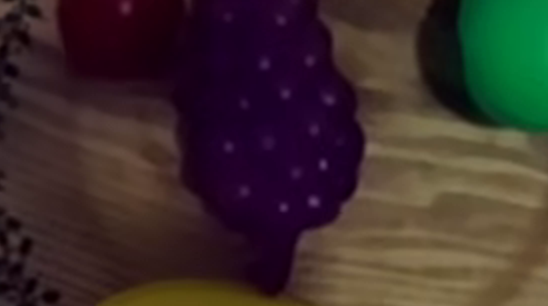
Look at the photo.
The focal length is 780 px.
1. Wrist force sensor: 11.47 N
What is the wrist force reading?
11.47 N
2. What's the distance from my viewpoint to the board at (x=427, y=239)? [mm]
About 334 mm from the camera.
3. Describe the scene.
A purple toy-like bunch of grapes lies on a light wood-grain surface. Parts of a red object, a green object and a yellow object show around the edges. The image is dim and a little blurry, with a dark leafy pattern along the left side.
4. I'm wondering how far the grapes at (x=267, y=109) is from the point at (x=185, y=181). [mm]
About 66 mm, straight-line.
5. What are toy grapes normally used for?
Pretend play
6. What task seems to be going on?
Possibly picking up toy fruit
